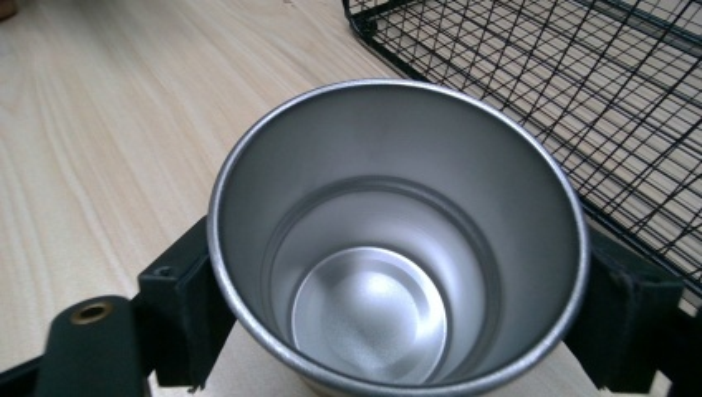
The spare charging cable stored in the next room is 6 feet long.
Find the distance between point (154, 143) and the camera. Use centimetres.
About 19.7 cm.

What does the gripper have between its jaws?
A silver metal cup

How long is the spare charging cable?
6 feet

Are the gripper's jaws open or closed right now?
The jaws are open, spread apart on either side of a metal cup.

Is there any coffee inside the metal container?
No, the container is empty.

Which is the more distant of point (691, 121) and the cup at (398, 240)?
Point (691, 121).

